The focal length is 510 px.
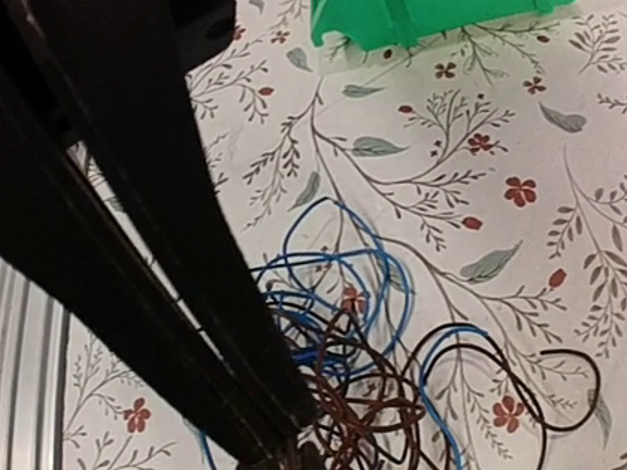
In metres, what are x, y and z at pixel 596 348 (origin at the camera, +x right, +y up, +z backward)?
(0.119, -0.049, -0.189)

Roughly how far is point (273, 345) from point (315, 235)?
0.658ft

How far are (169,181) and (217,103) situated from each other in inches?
11.88

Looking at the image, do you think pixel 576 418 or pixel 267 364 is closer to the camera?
pixel 267 364

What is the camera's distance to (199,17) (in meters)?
0.10

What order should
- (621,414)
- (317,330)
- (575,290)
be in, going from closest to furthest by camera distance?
1. (621,414)
2. (575,290)
3. (317,330)

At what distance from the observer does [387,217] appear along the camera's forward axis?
254mm

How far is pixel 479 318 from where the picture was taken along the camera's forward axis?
21.4 centimetres

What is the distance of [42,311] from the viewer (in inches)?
12.28

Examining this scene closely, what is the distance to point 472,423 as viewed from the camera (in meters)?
0.20

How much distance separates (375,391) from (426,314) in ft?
0.14

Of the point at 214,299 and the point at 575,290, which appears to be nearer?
the point at 214,299

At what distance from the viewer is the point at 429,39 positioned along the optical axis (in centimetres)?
29.9

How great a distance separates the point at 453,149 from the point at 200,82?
0.657 feet

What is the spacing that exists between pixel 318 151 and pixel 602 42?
0.18m

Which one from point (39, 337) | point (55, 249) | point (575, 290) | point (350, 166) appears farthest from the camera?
point (39, 337)

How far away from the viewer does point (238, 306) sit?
0.06m

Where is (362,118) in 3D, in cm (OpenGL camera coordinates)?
(2.9, 6.7, -28.9)

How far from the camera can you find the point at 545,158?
0.23 m

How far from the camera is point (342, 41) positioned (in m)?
0.33

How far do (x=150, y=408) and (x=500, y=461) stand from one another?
0.573 ft

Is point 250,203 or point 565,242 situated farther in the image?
point 250,203

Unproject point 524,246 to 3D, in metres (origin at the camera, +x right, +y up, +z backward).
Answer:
(0.097, -0.006, -0.220)
